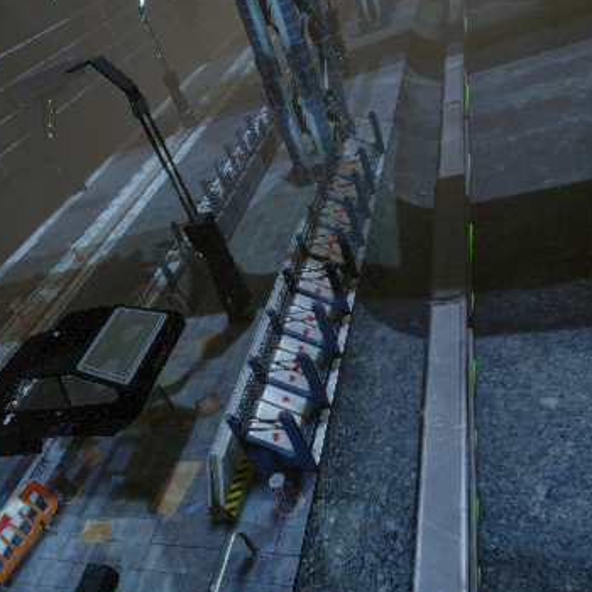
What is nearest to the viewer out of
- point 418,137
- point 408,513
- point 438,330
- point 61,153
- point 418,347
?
point 408,513

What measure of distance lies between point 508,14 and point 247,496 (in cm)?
2567

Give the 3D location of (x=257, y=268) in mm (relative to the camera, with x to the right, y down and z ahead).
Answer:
(-992, -628, 13376)

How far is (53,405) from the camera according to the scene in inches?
364

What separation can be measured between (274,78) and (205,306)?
6.24 meters

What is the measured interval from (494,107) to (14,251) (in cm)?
1831

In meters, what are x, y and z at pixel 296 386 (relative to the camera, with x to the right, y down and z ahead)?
(-0.02, 1.53, 8.89)

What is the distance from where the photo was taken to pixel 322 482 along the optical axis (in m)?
7.93

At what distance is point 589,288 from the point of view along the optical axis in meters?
10.8

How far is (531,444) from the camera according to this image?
8.50 m

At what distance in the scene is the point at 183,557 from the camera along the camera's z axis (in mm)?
7410

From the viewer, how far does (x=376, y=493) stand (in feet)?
27.1

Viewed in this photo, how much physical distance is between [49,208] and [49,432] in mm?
17241

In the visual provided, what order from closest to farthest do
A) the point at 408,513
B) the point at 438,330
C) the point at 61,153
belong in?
the point at 408,513
the point at 438,330
the point at 61,153

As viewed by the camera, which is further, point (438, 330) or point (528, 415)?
point (438, 330)

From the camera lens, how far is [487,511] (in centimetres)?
782

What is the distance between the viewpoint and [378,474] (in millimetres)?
8526

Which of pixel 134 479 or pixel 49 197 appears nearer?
pixel 134 479

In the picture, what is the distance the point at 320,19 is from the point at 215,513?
538 inches

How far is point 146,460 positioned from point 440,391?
17.0 feet

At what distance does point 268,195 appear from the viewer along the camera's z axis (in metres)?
16.7

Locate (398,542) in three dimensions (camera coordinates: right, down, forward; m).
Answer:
(1.46, 3.59, 7.71)

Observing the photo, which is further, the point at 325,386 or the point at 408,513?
the point at 325,386
